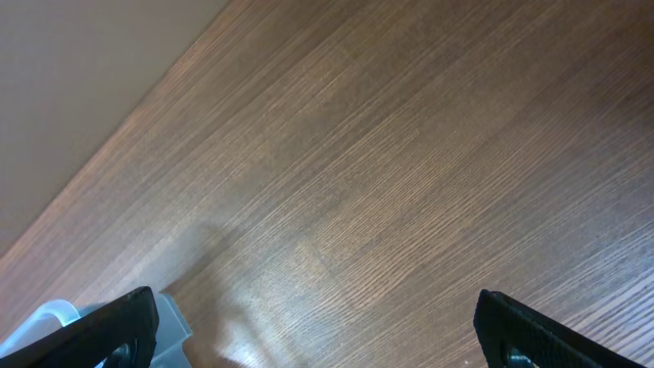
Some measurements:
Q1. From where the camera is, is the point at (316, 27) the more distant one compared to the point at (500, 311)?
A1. yes

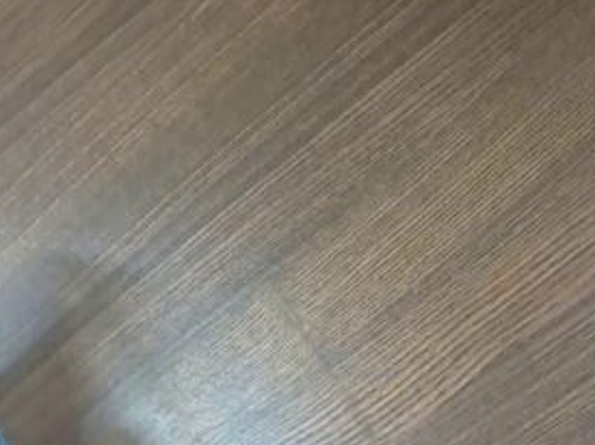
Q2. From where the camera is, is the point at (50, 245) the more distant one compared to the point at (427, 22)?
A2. yes

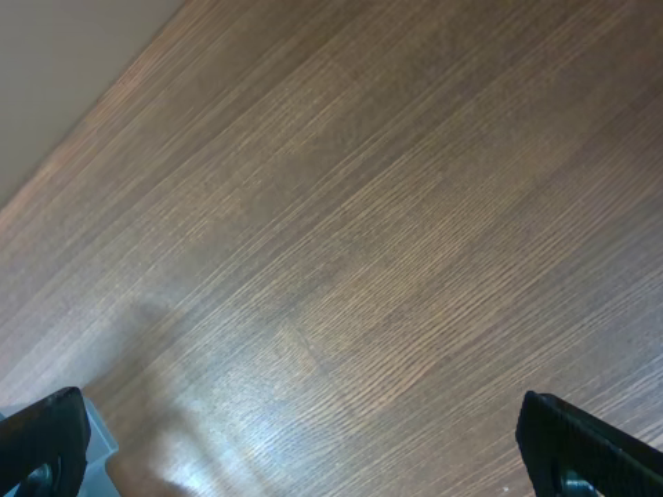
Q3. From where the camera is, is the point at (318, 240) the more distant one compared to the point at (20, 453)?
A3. yes

